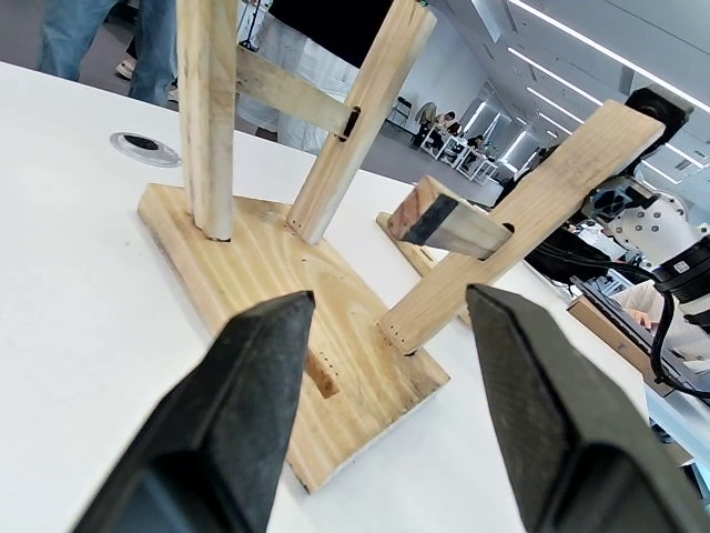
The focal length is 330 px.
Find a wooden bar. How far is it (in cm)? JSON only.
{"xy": [615, 136], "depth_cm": 21.1}
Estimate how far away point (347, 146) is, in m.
0.277
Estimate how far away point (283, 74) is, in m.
0.213
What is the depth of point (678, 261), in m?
0.309
